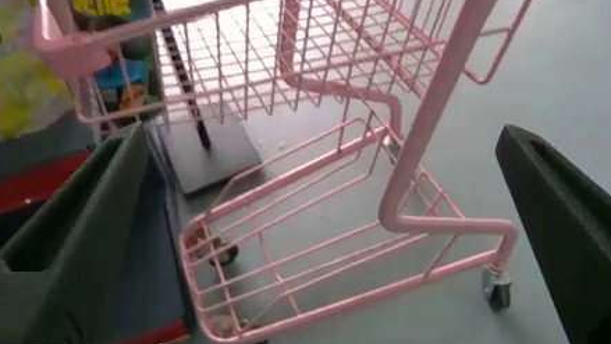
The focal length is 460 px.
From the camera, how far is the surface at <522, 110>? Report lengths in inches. 53.4 inches
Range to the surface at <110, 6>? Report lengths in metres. 0.345 metres
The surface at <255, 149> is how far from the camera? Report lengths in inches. 49.1 inches
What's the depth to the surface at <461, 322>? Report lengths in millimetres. 955 millimetres
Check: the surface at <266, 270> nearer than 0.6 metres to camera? no
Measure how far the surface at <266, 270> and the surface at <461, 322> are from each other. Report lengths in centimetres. 41.6 centimetres
